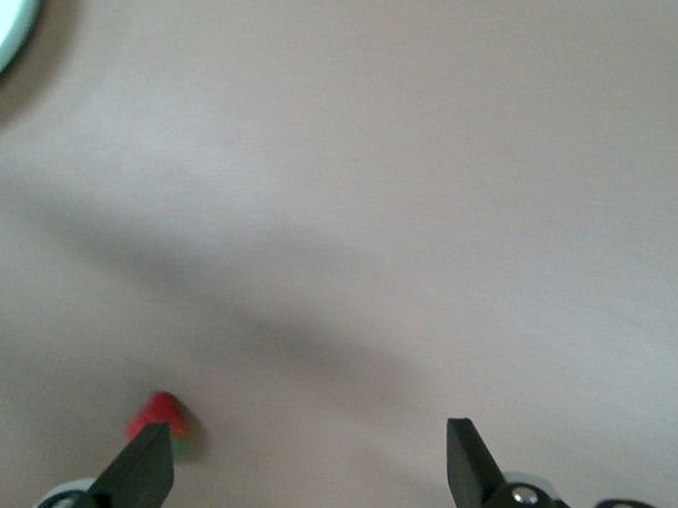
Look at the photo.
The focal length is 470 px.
What distance separates the berry @ x=160, y=408 from the camera?
10.3 inches
Say whether point x=321, y=304 is located less than 24 inches from the camera that shot this.
yes
Calculate the distance from the berry @ x=160, y=408 to point x=557, y=38.
11.8 inches
